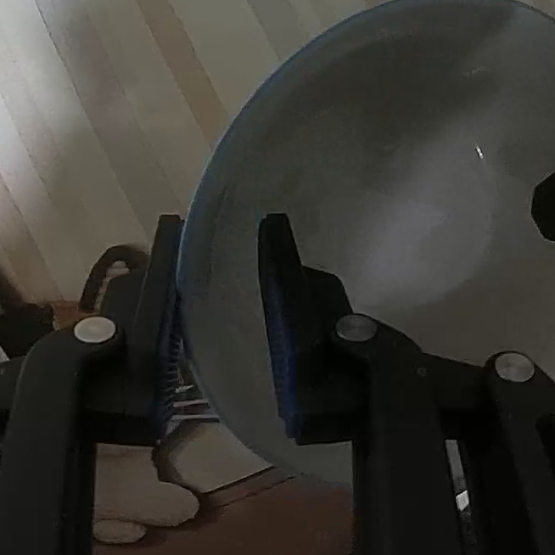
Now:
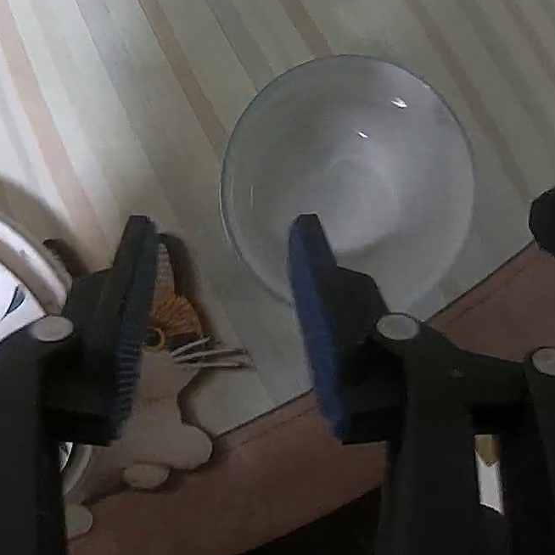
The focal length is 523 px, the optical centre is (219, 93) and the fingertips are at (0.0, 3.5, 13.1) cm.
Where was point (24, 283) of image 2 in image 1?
out of view
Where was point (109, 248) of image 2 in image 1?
[43, 262]
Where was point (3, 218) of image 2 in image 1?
out of view
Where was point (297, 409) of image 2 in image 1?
[290, 469]
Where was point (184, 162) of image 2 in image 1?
[148, 134]
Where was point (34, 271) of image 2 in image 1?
out of view
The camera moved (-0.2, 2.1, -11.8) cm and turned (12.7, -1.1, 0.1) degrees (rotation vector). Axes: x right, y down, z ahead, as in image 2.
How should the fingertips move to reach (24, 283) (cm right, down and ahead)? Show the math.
In image 1: out of view, so can't triangulate
Depth by eye ~ 25.4 cm
Right of the camera ~ -10.5 cm
Down from the camera ~ 10.2 cm
Offset = (right, down, depth) - fingertips = (-10.5, 10.2, 25.4) - (0.0, 3.5, 13.1) = (-10.5, 6.7, 12.3) cm
Would the fingertips close on that exact spot? no
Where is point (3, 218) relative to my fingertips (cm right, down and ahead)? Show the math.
In image 1: out of view, so can't triangulate
Depth by eye ~ 26.9 cm
Right of the camera ~ -12.1 cm
Down from the camera ~ 7.0 cm
Offset = (right, down, depth) - fingertips = (-12.1, 7.0, 26.9) - (0.0, 3.5, 13.1) = (-12.1, 3.5, 13.8) cm
Would the fingertips close on that exact spot? no
